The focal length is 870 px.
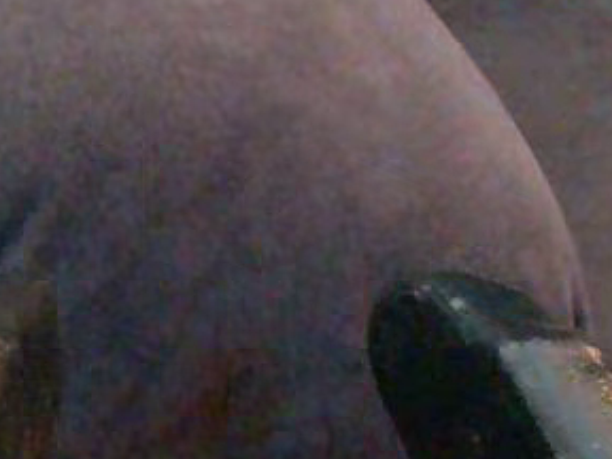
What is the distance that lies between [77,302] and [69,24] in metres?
0.054

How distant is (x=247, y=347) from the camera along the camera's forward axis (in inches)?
6.25

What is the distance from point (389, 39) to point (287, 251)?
0.071m

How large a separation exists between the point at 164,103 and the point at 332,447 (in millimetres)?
78

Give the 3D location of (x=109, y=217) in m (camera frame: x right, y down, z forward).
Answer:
(-0.034, -0.002, 0.145)

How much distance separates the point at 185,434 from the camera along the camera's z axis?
0.161 m

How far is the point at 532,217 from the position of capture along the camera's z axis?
0.209m

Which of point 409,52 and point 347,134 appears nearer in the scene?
point 347,134

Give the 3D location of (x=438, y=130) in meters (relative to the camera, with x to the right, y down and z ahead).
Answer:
(0.029, -0.022, 0.196)

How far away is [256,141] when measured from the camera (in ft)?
0.532

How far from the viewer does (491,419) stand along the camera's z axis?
0.258ft

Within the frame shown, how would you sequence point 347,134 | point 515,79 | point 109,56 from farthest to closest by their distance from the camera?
point 515,79 > point 347,134 > point 109,56

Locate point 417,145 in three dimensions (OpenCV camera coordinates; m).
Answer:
(0.023, -0.018, 0.188)

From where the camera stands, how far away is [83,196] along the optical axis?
0.143 metres

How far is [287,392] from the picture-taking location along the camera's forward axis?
6.52 inches

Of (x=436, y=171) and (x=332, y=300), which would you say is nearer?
(x=332, y=300)

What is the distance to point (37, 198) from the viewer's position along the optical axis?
140 mm

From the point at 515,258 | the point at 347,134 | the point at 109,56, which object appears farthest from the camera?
the point at 515,258

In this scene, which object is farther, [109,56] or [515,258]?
[515,258]

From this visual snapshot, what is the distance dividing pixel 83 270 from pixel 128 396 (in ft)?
0.084

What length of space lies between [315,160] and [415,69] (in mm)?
51

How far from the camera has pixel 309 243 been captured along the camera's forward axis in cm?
16.4

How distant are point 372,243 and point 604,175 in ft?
0.746
